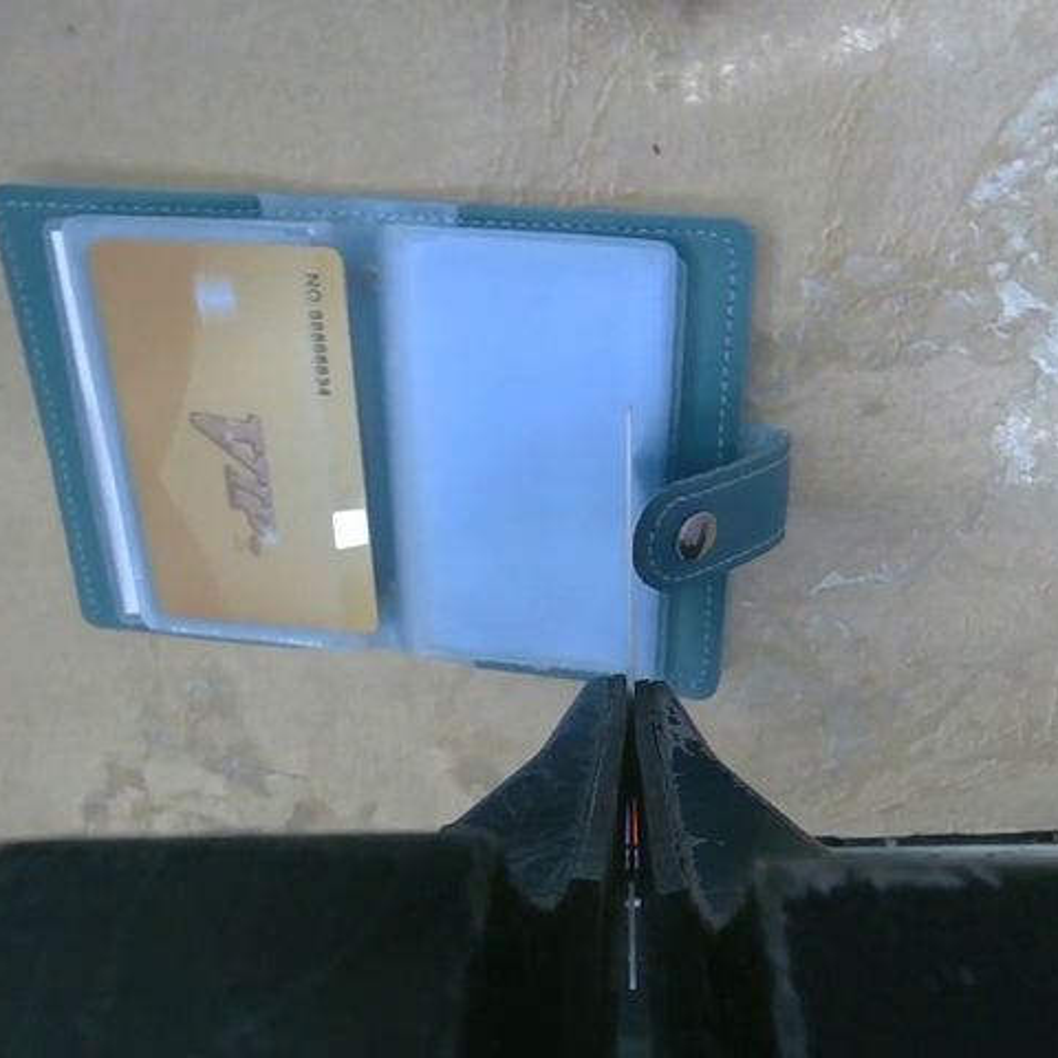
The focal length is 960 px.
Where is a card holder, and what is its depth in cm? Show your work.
Location: (571, 483)
Endpoints: (369, 647), (396, 202)
Span in the image = √((396 − 369)² + (647 − 202)²) = 446 px
Real span ≈ 9.8 cm
Depth = focal length × real span ÷ span in the image = 960 × 9.8 ÷ 446 = 21.1 cm
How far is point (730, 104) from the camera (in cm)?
17.7
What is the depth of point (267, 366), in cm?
19.7
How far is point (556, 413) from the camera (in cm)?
19.0
